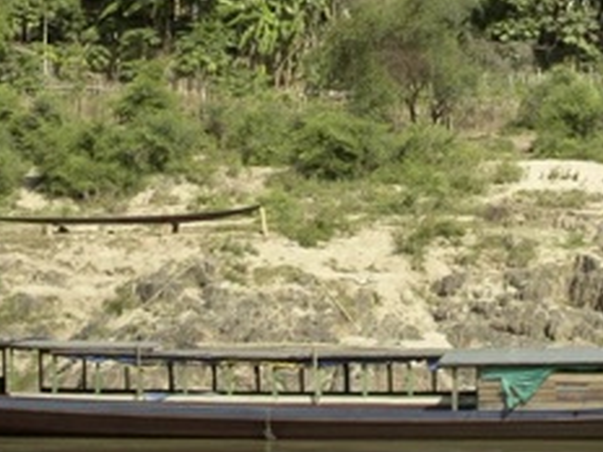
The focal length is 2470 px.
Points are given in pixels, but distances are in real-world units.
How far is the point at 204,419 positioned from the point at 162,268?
553cm

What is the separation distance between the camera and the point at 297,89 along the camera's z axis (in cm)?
5267

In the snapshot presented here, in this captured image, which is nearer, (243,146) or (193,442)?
(193,442)

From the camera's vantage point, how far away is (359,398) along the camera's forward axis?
106 feet

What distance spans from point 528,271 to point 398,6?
13.7m

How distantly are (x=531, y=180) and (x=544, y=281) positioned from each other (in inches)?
274

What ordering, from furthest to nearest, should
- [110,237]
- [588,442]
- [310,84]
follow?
1. [310,84]
2. [110,237]
3. [588,442]

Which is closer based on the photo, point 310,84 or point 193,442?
point 193,442

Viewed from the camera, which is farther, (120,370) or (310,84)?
(310,84)

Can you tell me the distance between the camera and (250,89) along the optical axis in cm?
5207

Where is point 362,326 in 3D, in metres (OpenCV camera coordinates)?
(0.89, 1.46, 36.16)

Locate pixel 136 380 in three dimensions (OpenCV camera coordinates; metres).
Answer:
(-2.25, 2.11, 34.16)

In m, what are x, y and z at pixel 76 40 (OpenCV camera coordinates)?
(-5.26, -4.36, 58.21)

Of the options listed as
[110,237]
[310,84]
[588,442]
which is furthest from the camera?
[310,84]

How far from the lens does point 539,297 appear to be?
3682 centimetres

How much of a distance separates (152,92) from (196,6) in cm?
1240

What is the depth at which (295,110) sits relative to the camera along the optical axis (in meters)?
48.4

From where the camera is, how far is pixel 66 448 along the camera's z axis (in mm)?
33500

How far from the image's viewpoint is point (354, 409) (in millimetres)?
32354

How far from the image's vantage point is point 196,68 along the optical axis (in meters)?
54.2

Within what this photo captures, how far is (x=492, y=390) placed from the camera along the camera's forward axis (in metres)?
31.9

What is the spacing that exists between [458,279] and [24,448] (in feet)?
24.4

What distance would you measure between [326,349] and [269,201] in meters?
8.78
